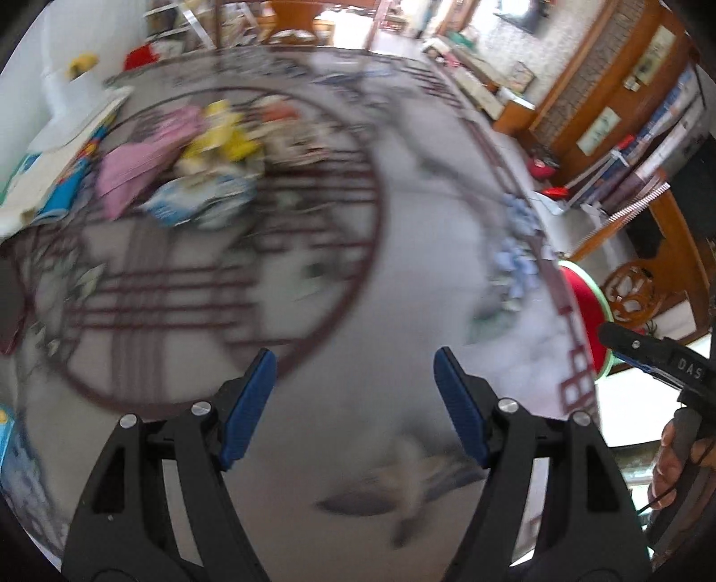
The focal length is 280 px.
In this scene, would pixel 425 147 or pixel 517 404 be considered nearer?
pixel 517 404

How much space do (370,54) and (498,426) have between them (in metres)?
0.67

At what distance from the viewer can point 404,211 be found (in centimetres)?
25.8

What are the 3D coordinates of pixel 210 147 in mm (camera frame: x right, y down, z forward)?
(-109, -100, 167)

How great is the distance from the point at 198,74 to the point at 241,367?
48.8 centimetres

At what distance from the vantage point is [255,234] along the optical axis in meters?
0.21

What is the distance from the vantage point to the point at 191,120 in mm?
224

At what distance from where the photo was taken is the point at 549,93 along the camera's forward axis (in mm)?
1554

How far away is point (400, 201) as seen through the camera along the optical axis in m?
0.26

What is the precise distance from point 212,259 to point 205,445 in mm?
168

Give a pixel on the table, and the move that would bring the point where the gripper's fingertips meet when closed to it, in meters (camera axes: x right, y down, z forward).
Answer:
(403, 215), offset (0.045, -0.097, 0.125)

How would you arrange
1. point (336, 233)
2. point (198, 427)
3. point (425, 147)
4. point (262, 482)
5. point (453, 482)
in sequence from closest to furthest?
point (198, 427)
point (262, 482)
point (453, 482)
point (336, 233)
point (425, 147)

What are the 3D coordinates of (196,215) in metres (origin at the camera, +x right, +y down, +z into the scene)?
(-0.126, -0.052, 0.187)

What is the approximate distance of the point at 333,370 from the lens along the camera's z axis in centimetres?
18.2

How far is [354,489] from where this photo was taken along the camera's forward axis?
0.15 m

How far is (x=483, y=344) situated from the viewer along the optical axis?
0.704 ft

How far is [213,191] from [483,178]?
1.036ft

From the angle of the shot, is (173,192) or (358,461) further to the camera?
(173,192)
